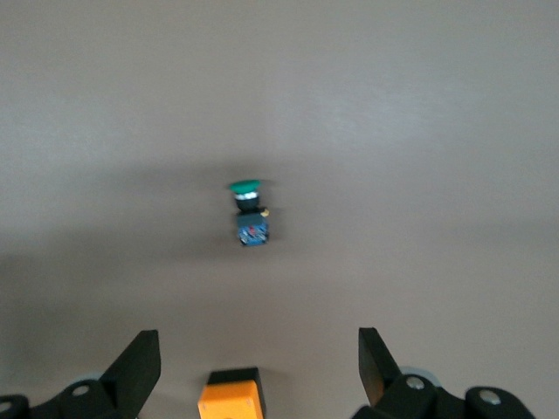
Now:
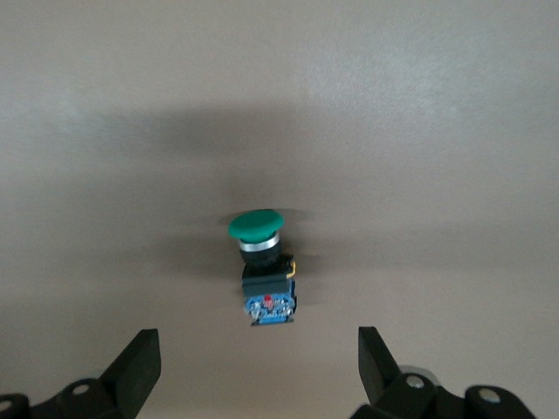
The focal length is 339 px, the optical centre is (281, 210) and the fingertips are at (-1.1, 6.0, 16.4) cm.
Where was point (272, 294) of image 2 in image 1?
[254, 226]
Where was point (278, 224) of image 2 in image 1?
[257, 184]
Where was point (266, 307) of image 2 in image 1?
[251, 234]
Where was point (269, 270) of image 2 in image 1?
[252, 210]
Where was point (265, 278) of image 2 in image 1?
[250, 216]
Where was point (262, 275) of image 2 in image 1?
[248, 213]
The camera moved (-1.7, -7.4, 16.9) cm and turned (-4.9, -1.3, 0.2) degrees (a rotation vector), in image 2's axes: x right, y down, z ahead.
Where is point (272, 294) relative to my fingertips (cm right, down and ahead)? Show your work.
Match in image 1: (254, 226)
Lens distortion: small
Corrected for the turn = (254, 226) rotated by (4.9, 1.3, -0.2) degrees = (262, 197)
Shift in y = 197 - 294 = -97 px
Pixels from centre = 197 - 210 = -13 px
Depth = (focal length * move down - pixels from centre * move ahead) / shift = (339 * (-7.4) - (-13) * 16.9) / (-97) = (-2508.6 - (-219.7)) / (-97) = -2288.9 / (-97) = 23.6 cm
Right of the camera = (x - centre x) * depth / focal length = (272 - 281) * 23.6 / 339 = -0.6 cm
Down from the camera = (y - centre y) * depth / focal length = (294 - 210) * 23.6 / 339 = 5.8 cm
From the fingertips = (right, down, depth) - fingertips = (-0.6, 5.8, 23.6) - (-1.1, 6.0, 16.4) = (0.5, -0.2, 7.2) cm
Would the fingertips close on that exact spot? no
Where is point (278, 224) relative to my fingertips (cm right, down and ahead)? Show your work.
Match in image 1: (257, 184)
Lens distortion: small
Corrected for the turn = (257, 184) rotated by (4.9, 1.3, -0.2) degrees = (264, 155)
Shift in y = 155 - 224 = -69 px
Pixels from centre = 155 - 210 = -55 px
Depth = (focal length * move down - pixels from centre * move ahead) / shift = (339 * (-7.4) - (-55) * 16.9) / (-69) = (-2508.6 - (-929.5)) / (-69) = -1579.1 / (-69) = 22.9 cm
Right of the camera = (x - centre x) * depth / focal length = (278 - 281) * 22.9 / 339 = -0.2 cm
Down from the camera = (y - centre y) * depth / focal length = (224 - 210) * 22.9 / 339 = 0.9 cm
From the fingertips = (right, down, depth) - fingertips = (-0.2, 0.9, 22.9) - (-1.1, 6.0, 16.4) = (0.9, -5.1, 6.5) cm
Would the fingertips close on that exact spot? no
